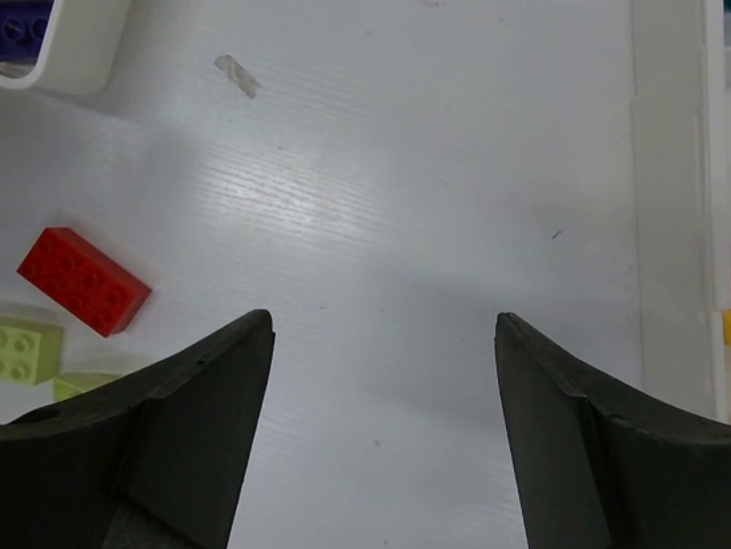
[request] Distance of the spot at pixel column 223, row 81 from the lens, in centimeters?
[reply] Depth: 30.2 centimeters.
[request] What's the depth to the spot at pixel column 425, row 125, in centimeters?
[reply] Maybe 29.2 centimeters.
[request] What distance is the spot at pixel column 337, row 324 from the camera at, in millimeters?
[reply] That's 308 millimeters.
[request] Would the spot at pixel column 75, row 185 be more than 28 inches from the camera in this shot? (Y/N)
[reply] N
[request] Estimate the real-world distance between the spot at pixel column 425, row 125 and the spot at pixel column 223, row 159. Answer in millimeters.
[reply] Roughly 118 millimeters in a straight line.
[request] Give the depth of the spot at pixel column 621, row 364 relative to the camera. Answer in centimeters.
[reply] Close to 29.3 centimeters.
